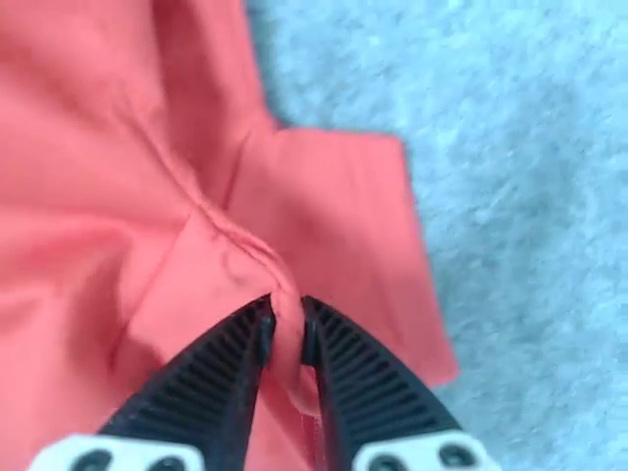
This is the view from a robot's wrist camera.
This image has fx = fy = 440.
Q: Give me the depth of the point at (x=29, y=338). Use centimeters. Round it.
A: 14 centimeters.
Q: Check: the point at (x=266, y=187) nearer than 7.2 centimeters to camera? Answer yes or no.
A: No.
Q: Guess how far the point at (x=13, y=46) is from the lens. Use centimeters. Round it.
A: 13 centimeters.
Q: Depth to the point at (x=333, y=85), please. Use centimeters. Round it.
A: 14 centimeters.
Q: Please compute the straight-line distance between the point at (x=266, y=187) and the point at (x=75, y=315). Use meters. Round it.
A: 0.08 meters.
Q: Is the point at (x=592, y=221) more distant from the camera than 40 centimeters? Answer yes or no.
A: No.
